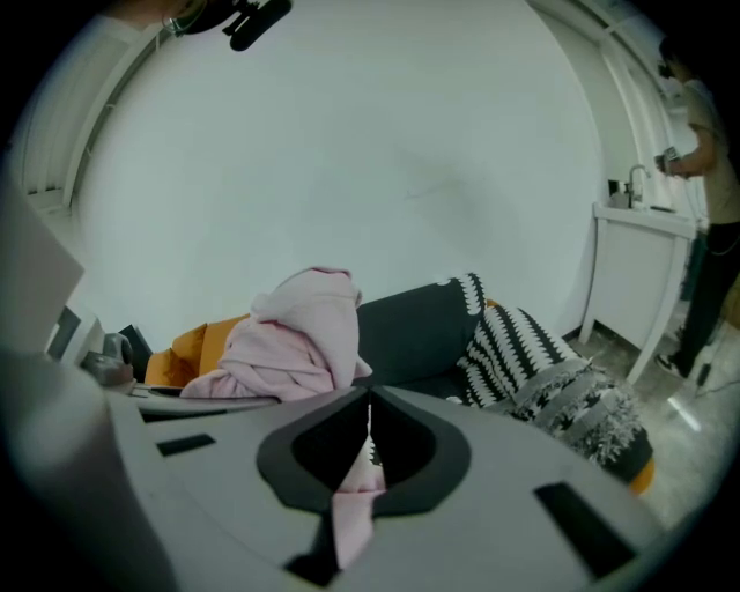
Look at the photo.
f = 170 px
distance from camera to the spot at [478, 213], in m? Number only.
0.483
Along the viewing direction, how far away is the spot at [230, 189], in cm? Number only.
44.3
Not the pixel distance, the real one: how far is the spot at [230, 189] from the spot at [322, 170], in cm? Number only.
33.1
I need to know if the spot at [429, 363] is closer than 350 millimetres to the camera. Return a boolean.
false
